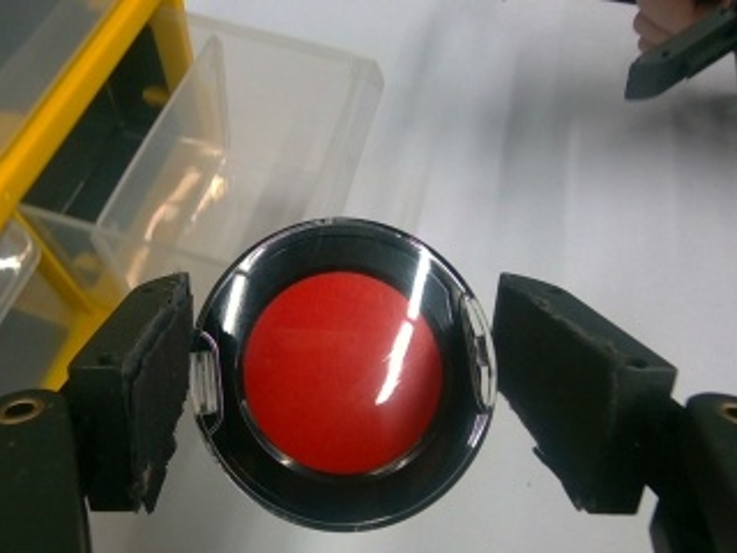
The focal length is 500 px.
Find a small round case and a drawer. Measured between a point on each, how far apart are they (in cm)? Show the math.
Small round case: pixel (342, 374), depth ≈ 8.5 cm
Drawer: pixel (272, 127), depth ≈ 26.5 cm
Gap across the image ≈ 9.8 cm
Depth gap = 26.5 − 8.5 = 18.0 cm
Total distance = √(gap across the image² + depth gap²) = √(9.8² + 18.0²) = 20.5 cm
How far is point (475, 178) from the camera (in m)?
0.319
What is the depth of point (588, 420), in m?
0.070
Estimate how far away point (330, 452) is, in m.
0.083
